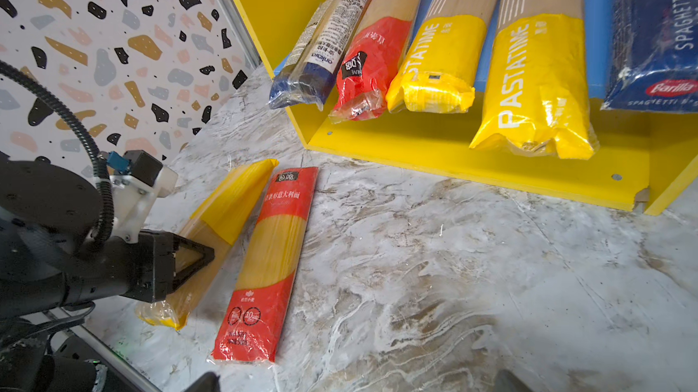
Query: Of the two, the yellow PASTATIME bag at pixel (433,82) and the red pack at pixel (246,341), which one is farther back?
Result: The red pack
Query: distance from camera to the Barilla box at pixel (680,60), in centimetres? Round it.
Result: Roughly 18 centimetres
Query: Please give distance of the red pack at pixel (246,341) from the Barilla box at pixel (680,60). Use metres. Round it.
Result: Roughly 0.43 metres
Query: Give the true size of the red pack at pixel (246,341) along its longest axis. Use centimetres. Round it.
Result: Roughly 28 centimetres
